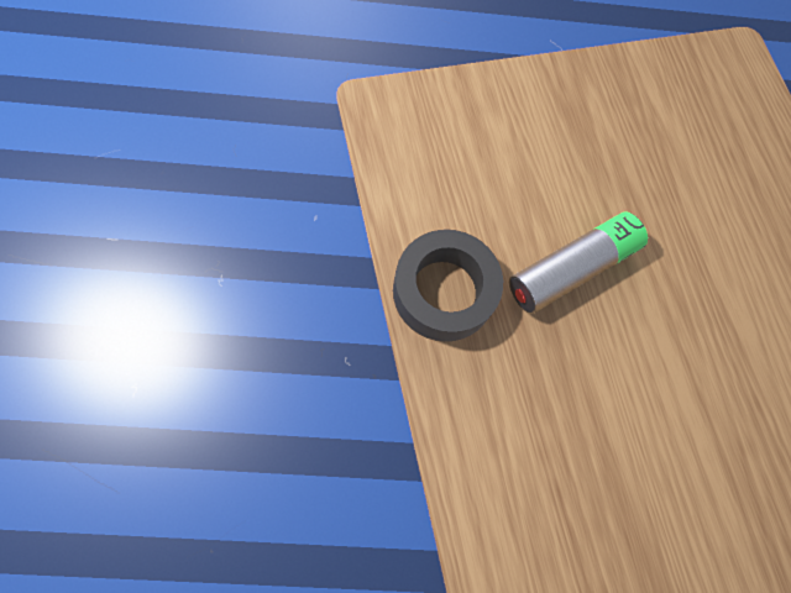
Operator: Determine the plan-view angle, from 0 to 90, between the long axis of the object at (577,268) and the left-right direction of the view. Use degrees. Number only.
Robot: 31
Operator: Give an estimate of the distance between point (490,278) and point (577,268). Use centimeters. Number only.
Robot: 4.3
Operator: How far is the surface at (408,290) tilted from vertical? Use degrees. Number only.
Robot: 90
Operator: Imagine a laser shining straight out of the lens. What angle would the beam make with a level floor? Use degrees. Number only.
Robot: 71
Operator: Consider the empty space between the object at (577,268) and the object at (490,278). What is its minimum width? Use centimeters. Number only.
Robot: 0.6
